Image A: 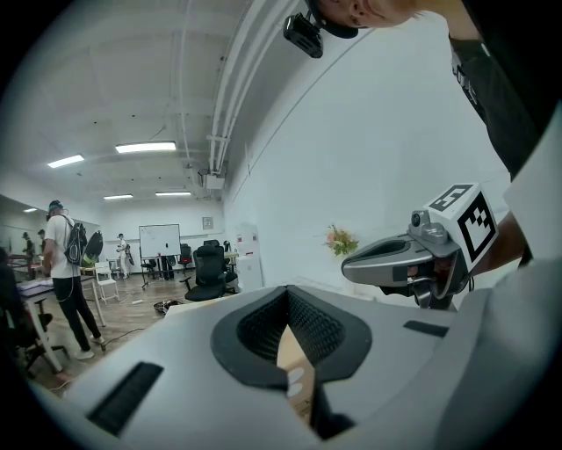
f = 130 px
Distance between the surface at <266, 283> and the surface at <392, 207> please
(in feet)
~5.4ft

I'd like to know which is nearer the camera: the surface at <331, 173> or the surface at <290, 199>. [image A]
The surface at <331, 173>

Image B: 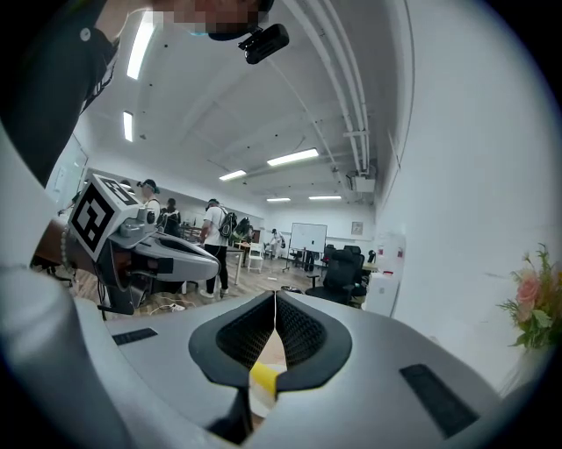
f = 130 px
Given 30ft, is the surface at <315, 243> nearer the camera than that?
Yes

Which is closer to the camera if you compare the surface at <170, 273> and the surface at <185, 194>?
The surface at <170, 273>

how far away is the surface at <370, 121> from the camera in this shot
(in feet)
~6.0ft

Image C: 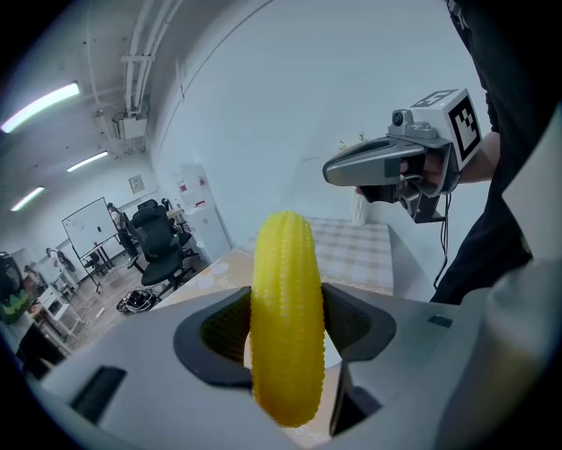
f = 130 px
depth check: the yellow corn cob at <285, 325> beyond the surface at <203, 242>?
No

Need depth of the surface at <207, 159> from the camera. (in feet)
~3.6ft

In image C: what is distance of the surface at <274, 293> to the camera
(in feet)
~0.2ft

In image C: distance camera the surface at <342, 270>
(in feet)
~1.1ft

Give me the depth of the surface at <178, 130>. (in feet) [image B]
~9.2ft

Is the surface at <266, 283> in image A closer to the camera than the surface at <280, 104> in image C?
No

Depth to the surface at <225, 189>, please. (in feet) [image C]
~3.7ft

